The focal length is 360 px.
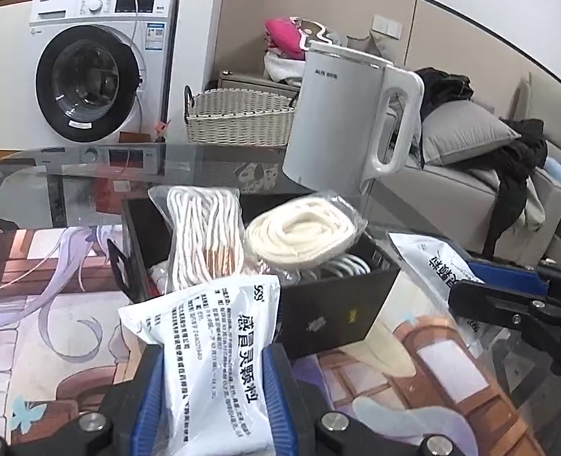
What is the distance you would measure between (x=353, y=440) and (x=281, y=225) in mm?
203

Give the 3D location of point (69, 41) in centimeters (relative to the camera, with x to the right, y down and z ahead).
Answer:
(-75.2, -74.2, 103.9)

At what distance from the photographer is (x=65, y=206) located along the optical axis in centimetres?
36.6

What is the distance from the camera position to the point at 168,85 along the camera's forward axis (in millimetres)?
1290

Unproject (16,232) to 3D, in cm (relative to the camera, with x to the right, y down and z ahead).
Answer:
(-26.8, -0.2, 29.0)

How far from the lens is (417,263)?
0.174m

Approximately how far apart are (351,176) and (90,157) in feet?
1.370

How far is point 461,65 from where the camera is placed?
1820mm

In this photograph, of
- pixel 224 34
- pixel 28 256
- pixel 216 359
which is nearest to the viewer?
pixel 216 359

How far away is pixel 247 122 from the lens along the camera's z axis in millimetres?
1123

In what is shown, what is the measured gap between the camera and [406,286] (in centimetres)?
36.5

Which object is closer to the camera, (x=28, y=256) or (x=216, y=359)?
(x=216, y=359)

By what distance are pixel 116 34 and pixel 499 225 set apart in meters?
1.736

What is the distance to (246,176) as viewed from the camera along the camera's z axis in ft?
1.785

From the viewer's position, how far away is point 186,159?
0.555m

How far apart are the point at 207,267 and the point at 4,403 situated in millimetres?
158

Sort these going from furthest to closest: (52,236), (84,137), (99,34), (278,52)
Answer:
1. (278,52)
2. (84,137)
3. (99,34)
4. (52,236)

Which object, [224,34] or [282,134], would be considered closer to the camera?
[282,134]

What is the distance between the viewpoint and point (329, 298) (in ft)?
0.727

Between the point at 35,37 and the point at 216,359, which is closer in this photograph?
the point at 216,359

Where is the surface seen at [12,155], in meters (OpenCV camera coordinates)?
(-0.443, -0.137, 0.465)

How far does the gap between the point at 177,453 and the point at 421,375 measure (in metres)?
0.224

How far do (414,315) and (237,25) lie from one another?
1.791 m
